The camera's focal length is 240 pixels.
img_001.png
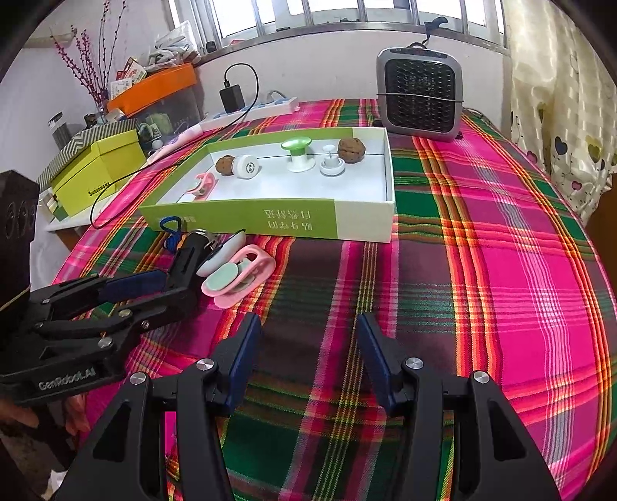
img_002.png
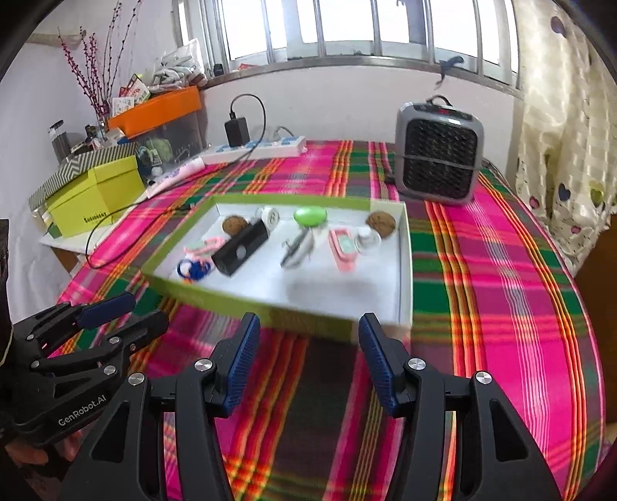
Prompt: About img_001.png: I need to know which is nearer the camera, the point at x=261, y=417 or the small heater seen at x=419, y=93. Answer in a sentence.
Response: In the depth comparison of the point at x=261, y=417 and the small heater seen at x=419, y=93, the closer one is the point at x=261, y=417.

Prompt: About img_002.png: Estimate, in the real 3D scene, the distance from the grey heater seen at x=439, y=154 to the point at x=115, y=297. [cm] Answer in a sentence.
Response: The segment joining the grey heater seen at x=439, y=154 and the point at x=115, y=297 has a length of 36.7 centimetres.

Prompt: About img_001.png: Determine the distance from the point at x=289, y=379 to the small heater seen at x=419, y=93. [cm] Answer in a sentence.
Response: A straight line from the point at x=289, y=379 to the small heater seen at x=419, y=93 would be 33.2 centimetres long.

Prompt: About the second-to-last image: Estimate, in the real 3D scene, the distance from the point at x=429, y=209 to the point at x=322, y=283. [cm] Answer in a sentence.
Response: The real-world distance between the point at x=429, y=209 and the point at x=322, y=283 is approximately 11.3 centimetres.

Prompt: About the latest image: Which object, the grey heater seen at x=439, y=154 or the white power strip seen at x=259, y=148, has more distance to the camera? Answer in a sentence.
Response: Looking at the grey heater seen at x=439, y=154 and the white power strip seen at x=259, y=148, the one further back is the white power strip.

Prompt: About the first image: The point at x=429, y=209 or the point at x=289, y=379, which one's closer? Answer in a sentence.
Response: Of the point at x=289, y=379 and the point at x=429, y=209, nearest the camera position is the point at x=289, y=379.

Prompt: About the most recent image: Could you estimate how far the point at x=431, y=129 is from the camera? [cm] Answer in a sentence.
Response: In camera coordinates, the point at x=431, y=129 has a depth of 22.9 centimetres.

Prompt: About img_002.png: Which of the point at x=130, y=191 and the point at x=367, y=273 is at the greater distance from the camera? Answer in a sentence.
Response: When the point at x=130, y=191 and the point at x=367, y=273 are compared by camera distance, the farther is the point at x=130, y=191.

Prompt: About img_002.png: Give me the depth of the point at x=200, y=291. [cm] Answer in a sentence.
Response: The camera depth at the point at x=200, y=291 is 17.0 centimetres.

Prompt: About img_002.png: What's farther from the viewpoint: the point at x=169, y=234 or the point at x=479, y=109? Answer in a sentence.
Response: Between the point at x=169, y=234 and the point at x=479, y=109, the one lying at greater depth is the point at x=479, y=109.

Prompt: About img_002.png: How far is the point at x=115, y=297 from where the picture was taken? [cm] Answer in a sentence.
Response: The camera is separated from the point at x=115, y=297 by 14.4 centimetres.

